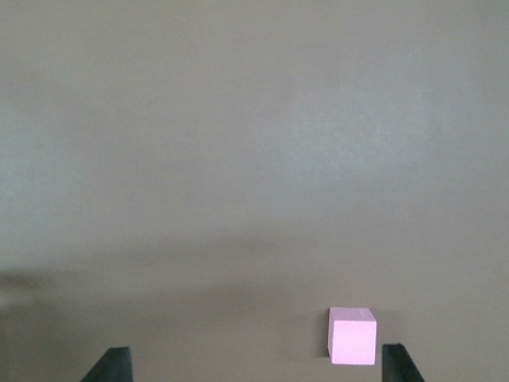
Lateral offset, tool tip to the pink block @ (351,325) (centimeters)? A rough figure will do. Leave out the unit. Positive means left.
-10
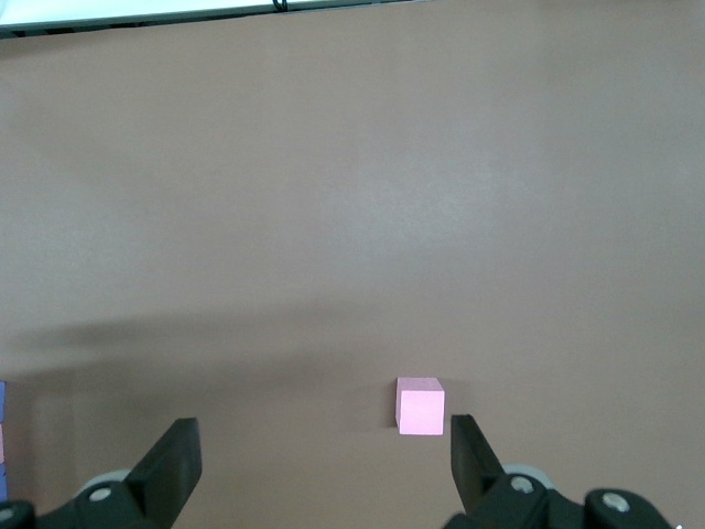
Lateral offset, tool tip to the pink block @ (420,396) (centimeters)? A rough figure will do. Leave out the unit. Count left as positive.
-10
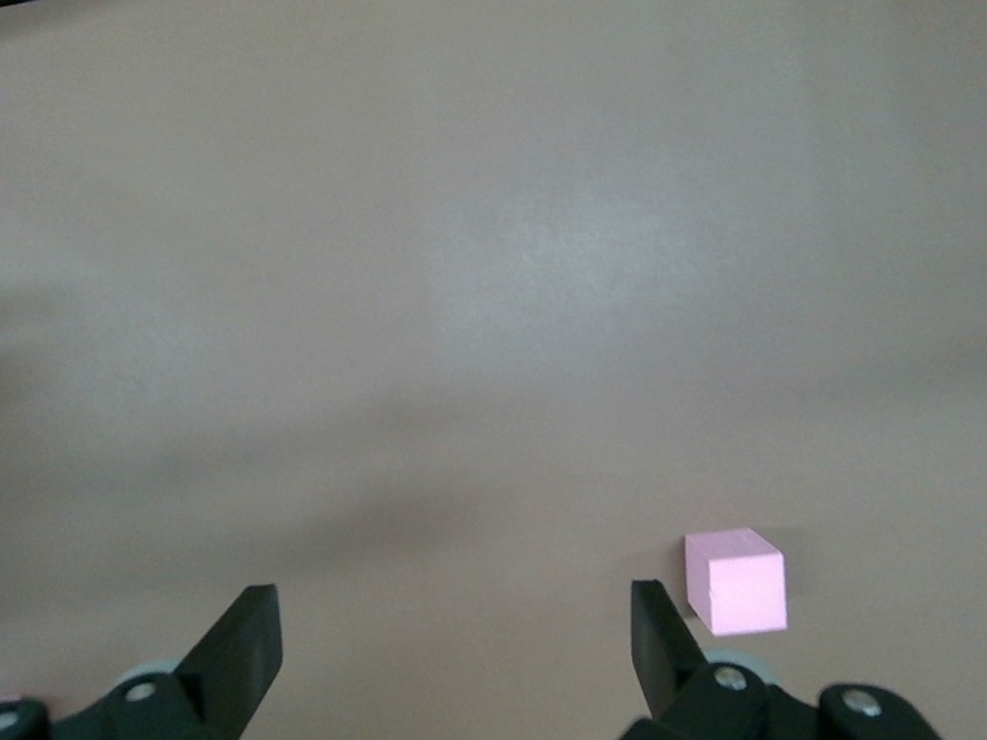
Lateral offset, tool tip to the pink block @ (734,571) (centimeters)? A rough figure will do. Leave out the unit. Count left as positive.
-20
